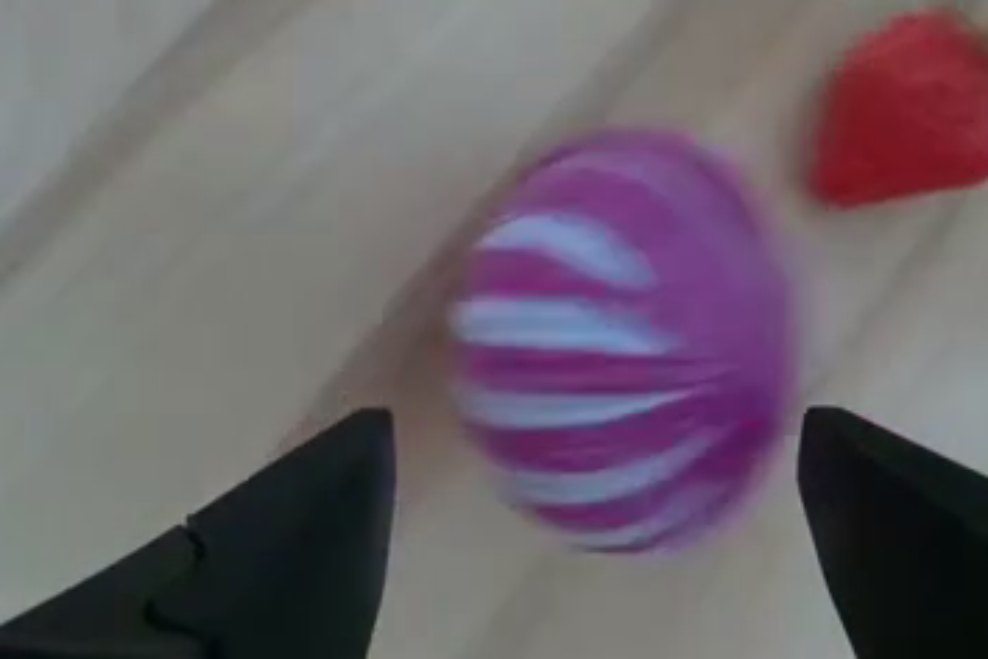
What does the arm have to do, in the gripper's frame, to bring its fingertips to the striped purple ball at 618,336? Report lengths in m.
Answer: right: 0.001 m / up: 0.016 m / back: 0.001 m
